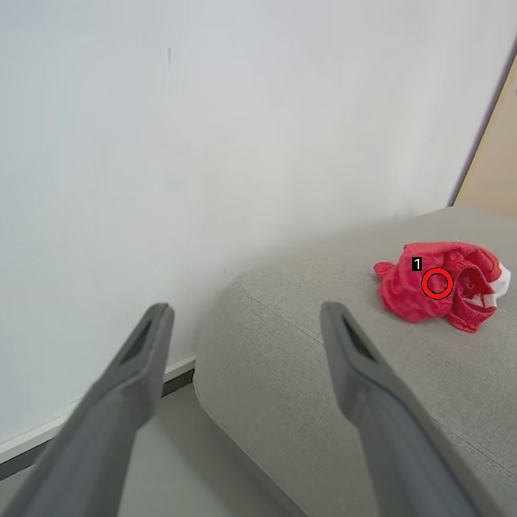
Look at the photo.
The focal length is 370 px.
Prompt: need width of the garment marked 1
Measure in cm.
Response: 9.4 centimetres

